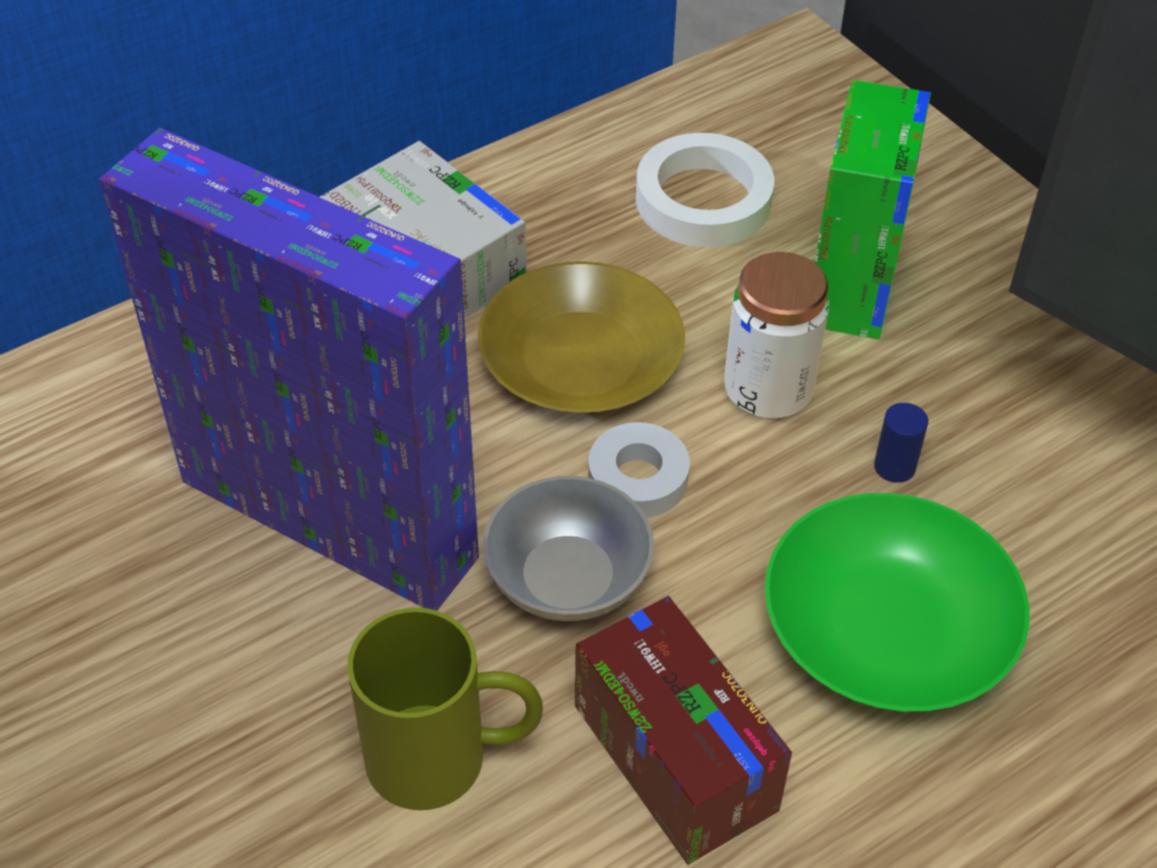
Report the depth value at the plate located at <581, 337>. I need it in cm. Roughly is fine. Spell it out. one hundred twenty-four centimetres
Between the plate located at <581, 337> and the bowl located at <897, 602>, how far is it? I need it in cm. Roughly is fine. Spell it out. thirty-one centimetres
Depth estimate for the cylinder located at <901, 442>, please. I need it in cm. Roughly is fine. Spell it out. one hundred twelve centimetres
